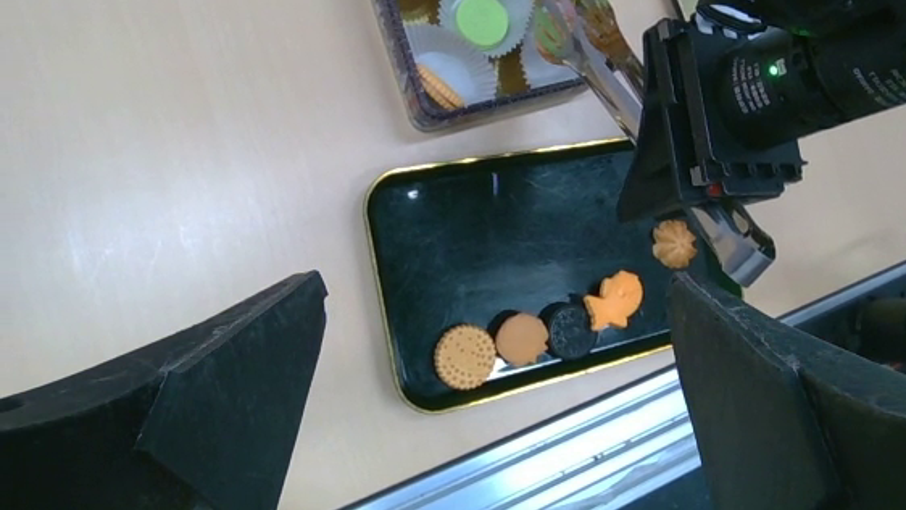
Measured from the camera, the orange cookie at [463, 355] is four hundred seventy-six millimetres away.
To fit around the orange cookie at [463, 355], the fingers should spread forty-seven millimetres.
